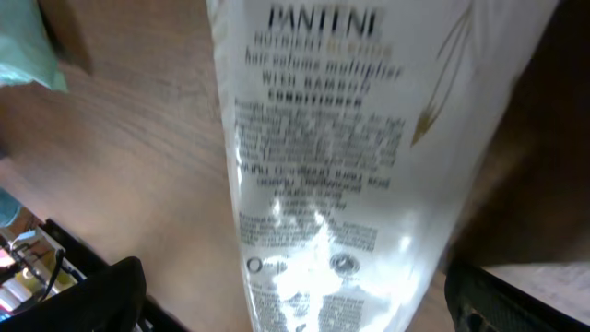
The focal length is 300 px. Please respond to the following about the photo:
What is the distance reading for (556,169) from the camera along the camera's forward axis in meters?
0.067

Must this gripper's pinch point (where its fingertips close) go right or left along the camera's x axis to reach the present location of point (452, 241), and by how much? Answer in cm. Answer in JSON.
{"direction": "right", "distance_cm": 5.0}

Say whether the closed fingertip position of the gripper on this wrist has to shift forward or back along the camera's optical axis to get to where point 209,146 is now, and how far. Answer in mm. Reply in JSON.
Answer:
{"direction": "forward", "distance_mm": 44}

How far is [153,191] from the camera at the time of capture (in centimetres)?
20.3

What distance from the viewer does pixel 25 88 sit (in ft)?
0.789

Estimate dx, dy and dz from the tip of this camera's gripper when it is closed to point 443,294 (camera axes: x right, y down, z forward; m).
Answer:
(0.054, 0.011, 0.011)

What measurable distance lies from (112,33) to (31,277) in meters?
2.415

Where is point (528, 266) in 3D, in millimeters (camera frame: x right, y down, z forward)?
(66, 28, 82)

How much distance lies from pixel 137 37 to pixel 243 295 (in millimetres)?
171

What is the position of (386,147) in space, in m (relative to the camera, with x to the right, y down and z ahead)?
(0.020, -0.004, 0.062)

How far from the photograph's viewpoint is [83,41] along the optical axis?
0.153m

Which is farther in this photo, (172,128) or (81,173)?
(81,173)

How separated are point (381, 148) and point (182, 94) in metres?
0.098

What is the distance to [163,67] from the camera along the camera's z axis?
0.127 metres

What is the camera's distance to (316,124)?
62 millimetres

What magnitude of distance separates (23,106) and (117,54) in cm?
20.5

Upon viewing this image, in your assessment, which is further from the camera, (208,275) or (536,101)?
(208,275)

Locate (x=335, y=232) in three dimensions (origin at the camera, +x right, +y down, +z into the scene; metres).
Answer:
(0.011, 0.018, 0.078)

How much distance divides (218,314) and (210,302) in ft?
0.055

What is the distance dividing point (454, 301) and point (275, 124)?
0.252 ft

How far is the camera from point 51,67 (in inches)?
6.28

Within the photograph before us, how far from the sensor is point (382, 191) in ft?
0.225

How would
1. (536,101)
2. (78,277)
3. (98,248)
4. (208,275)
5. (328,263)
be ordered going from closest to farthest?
(536,101), (328,263), (208,275), (98,248), (78,277)

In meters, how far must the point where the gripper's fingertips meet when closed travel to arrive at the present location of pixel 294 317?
0.017

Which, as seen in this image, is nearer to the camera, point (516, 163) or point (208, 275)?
point (516, 163)

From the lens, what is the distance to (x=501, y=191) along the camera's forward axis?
7.6 centimetres

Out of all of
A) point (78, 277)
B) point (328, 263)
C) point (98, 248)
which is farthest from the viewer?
point (78, 277)
